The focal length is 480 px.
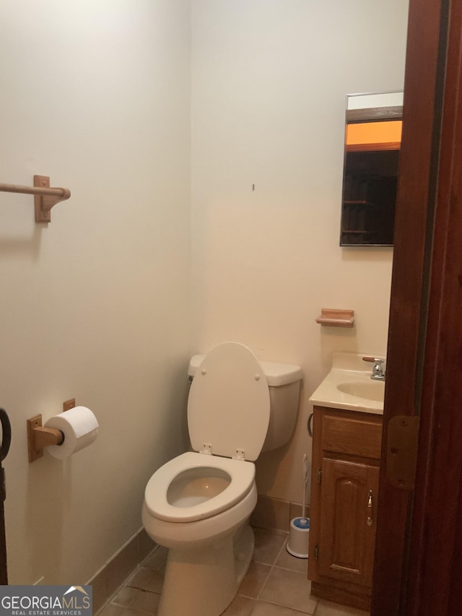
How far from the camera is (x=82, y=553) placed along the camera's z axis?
1.70 meters

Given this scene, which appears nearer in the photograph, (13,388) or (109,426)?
(13,388)

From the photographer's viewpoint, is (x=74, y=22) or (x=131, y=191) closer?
(x=74, y=22)

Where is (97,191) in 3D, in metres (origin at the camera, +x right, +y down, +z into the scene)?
(-0.46, -0.40, 1.67)

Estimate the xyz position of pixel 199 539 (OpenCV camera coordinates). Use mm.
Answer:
(-104, 767, 1594)

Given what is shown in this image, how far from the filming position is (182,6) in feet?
6.97

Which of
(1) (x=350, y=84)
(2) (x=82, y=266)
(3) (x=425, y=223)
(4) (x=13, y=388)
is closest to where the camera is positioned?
(3) (x=425, y=223)

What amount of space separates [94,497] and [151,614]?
1.57 ft

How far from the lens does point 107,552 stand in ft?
6.04

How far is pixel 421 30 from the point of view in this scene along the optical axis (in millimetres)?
588

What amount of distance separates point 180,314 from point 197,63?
1.16 metres

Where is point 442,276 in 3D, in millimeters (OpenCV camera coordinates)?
(259, -39, 590)

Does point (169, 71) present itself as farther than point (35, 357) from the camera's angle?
Yes

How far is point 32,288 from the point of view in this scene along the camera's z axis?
1.41 metres

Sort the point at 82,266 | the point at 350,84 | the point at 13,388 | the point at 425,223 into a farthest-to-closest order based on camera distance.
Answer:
1. the point at 350,84
2. the point at 82,266
3. the point at 13,388
4. the point at 425,223

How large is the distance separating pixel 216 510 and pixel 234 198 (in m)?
1.34

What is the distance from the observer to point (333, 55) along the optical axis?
1999 mm

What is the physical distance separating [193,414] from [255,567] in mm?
694

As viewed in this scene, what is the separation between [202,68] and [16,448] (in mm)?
1778

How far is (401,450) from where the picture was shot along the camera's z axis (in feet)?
2.13

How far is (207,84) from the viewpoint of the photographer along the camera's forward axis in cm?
221

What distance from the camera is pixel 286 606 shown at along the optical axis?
5.98 ft

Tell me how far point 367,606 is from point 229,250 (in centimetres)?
155
